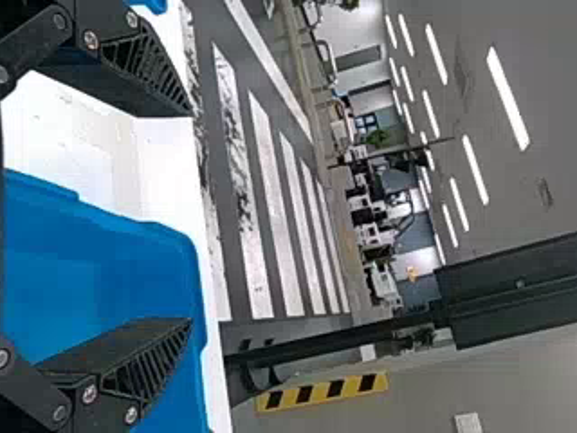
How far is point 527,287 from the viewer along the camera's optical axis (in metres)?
1.403

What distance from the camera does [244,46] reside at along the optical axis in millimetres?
4285

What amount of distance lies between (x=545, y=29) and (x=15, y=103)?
394.0 cm

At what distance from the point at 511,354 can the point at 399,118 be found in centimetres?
642.9

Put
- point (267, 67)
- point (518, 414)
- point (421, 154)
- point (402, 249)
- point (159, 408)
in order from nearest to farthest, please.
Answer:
point (159, 408), point (518, 414), point (267, 67), point (421, 154), point (402, 249)

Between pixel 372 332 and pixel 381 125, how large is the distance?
6.863 meters

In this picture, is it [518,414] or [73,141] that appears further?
[518,414]

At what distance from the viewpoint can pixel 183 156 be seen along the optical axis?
2.107ft

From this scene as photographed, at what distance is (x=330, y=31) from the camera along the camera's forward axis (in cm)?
779.3

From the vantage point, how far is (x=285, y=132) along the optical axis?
5.166 m

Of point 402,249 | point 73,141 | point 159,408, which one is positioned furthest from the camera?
point 402,249

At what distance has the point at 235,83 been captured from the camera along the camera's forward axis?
3.629 m

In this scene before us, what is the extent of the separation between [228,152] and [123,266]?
2.660 meters

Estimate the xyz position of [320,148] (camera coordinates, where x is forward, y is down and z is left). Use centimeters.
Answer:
(733.1, -127.2, -60.9)

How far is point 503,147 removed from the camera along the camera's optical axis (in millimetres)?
4795

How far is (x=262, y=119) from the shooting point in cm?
416.7

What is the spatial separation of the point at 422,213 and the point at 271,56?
4608 millimetres

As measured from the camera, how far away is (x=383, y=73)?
25.983 ft

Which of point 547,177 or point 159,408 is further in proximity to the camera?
point 547,177

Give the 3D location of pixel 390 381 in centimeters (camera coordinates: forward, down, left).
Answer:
(215.8, 93.2, -57.7)

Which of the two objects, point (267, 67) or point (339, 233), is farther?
point (339, 233)

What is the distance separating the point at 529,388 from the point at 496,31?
378.8cm

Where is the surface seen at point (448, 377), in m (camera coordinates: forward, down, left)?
(2.066, 0.889, -0.878)
